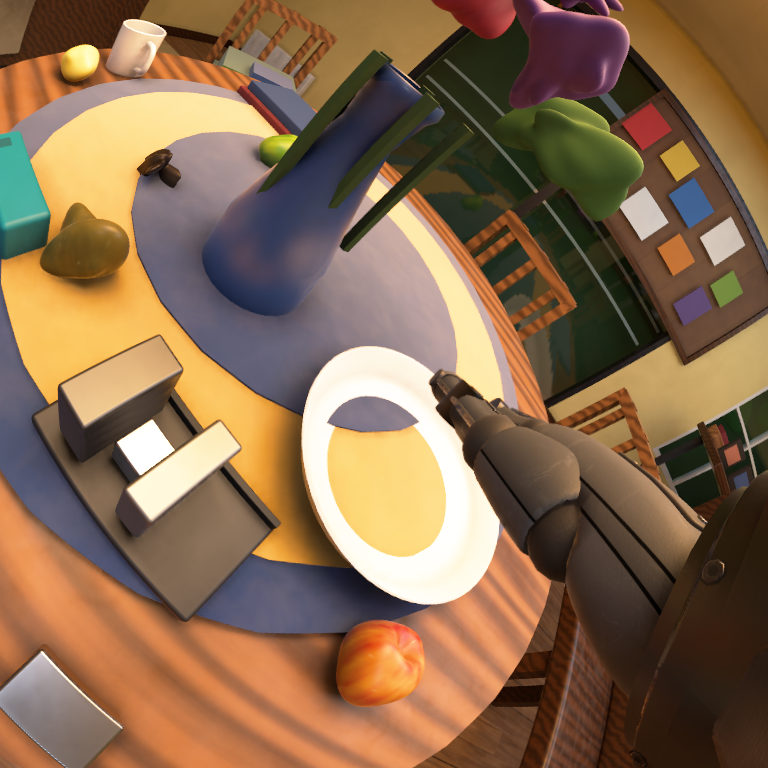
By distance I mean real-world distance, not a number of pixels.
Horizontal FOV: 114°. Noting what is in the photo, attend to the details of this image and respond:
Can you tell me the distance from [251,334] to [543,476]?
1.110 feet

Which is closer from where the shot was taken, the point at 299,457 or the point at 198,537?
the point at 198,537

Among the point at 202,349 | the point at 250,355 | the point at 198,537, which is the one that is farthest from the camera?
the point at 250,355

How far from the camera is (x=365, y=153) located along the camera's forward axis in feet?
0.904

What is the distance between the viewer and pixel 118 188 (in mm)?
317

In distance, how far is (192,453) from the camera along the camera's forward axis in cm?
20.4

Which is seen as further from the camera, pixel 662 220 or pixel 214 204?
pixel 662 220

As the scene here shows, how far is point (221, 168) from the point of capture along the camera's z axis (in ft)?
1.474

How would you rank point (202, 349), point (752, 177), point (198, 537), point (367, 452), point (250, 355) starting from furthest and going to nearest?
point (752, 177) > point (367, 452) > point (250, 355) > point (202, 349) > point (198, 537)

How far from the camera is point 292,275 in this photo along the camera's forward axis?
0.351 meters

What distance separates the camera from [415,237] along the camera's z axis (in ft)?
2.593

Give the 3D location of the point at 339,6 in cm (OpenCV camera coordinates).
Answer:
(-36.2, -307.0, 205.5)

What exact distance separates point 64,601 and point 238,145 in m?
0.624

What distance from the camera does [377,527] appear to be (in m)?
0.363

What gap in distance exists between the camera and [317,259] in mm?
354

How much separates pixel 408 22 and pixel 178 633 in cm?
337.3

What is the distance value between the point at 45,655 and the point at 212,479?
0.599 feet

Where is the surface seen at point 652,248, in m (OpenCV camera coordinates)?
(1.794, -0.905, 2.037)

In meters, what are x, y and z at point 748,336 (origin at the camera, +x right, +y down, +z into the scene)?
(2.637, -0.344, 1.895)

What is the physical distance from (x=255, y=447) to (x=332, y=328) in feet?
0.625

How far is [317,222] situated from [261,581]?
0.303m

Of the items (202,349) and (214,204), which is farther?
(214,204)

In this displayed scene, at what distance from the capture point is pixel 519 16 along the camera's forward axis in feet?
0.562
